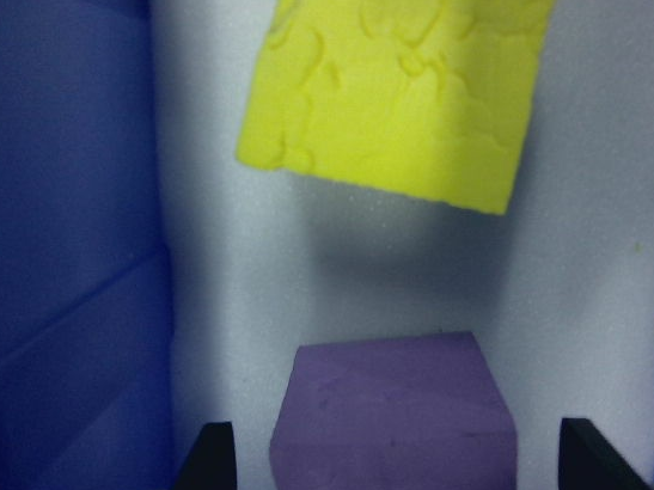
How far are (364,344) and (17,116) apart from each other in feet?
0.402

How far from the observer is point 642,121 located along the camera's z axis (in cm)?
16.6

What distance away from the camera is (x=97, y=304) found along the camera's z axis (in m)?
0.156

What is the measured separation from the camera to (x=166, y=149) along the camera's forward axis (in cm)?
18.1

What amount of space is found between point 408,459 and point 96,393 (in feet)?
0.289

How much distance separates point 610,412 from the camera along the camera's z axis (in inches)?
7.54

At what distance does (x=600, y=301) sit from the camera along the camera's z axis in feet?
0.596

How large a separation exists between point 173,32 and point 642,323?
17.9 cm

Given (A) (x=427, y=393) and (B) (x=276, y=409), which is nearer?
(A) (x=427, y=393)

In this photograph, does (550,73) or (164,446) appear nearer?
(550,73)

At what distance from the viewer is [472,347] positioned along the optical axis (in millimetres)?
182

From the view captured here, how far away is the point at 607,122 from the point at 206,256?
136 mm

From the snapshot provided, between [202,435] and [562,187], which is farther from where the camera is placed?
[562,187]

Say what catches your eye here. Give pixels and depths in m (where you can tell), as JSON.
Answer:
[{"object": "white foam liner", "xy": [597, 249], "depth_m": 0.178}, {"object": "yellow block", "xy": [401, 69]}, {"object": "purple block", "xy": [393, 427], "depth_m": 0.148}]

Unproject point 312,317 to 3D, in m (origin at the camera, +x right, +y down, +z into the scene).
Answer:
(-0.005, 0.025, 0.191)

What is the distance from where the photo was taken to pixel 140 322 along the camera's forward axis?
181 mm

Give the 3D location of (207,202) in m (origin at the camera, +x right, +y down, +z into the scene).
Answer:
(-0.039, -0.014, 0.184)

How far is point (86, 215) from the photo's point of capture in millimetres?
152
